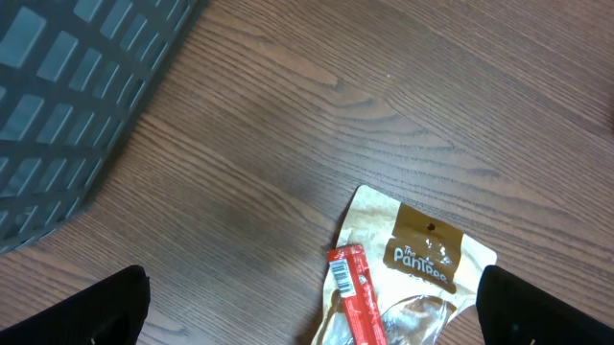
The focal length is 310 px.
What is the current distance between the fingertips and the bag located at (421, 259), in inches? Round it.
~9 in
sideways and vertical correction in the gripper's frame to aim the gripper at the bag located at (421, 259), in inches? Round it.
4 in to the right, then 5 in down
